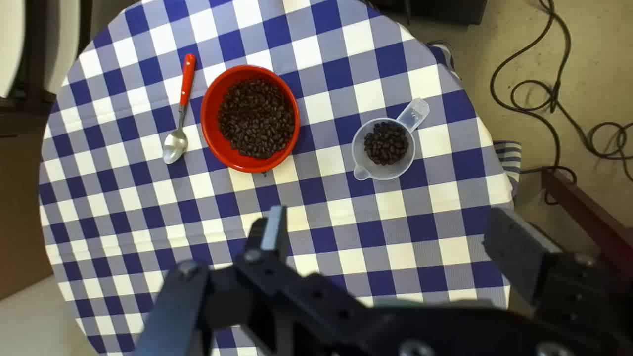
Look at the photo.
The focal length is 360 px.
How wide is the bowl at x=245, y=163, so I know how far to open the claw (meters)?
0.15 m

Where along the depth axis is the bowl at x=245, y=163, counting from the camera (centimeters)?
58 cm

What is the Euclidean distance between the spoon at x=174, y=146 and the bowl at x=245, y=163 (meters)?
0.16 m

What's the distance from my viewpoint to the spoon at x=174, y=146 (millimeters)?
650 mm

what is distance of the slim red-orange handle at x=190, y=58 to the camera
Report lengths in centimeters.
61 cm

